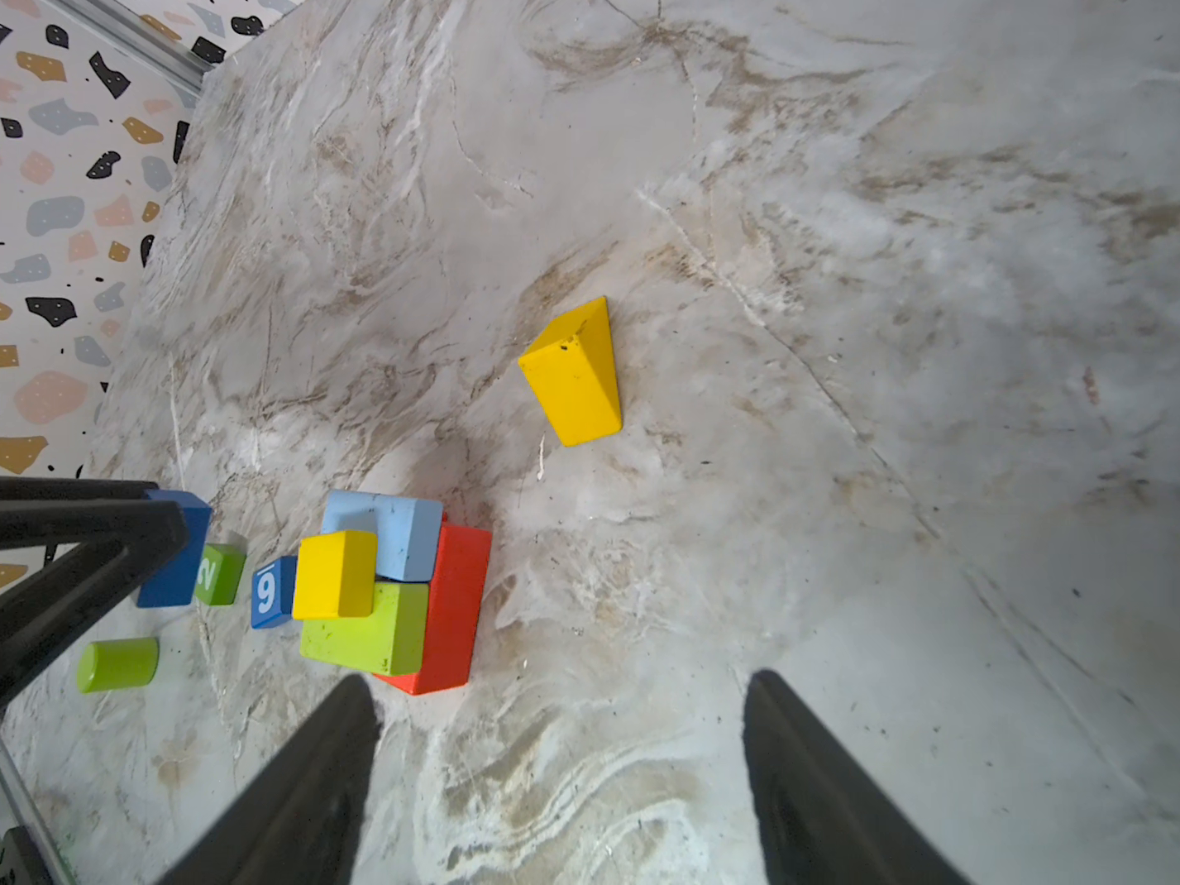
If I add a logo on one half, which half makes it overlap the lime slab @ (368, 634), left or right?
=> left
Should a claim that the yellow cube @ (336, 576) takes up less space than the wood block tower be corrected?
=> no
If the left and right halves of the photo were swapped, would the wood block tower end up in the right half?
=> yes
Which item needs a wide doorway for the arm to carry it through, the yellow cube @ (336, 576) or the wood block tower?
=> the wood block tower
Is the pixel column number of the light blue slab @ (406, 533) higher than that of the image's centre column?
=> no
